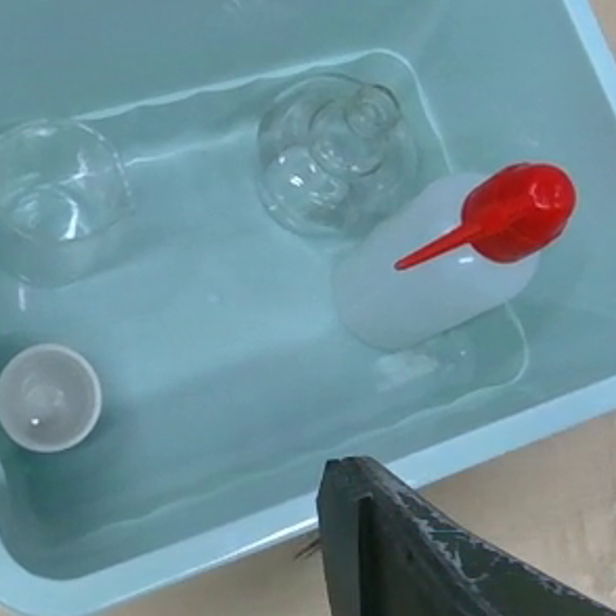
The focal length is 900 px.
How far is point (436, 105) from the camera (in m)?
0.45
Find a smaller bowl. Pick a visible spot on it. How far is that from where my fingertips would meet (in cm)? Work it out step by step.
Where the fingertips would meet: pixel (152, 480), depth ~ 14.8 cm
Smaller bowl: pixel (47, 386), depth ~ 38.7 cm
Forward = object depth - fingertip depth = 38.7 - 14.8 = 23.9 cm
Right of the fingertips ~ -5.8 cm
Down from the fingertips ~ 0.0 cm
Total distance = sqrt(forward**2 + right**2 + down**2) = sqrt(23.9**2 + (-5.8)**2 + 0.0**2) = 24.6 cm
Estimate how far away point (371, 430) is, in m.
0.45
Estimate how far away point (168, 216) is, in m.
0.45
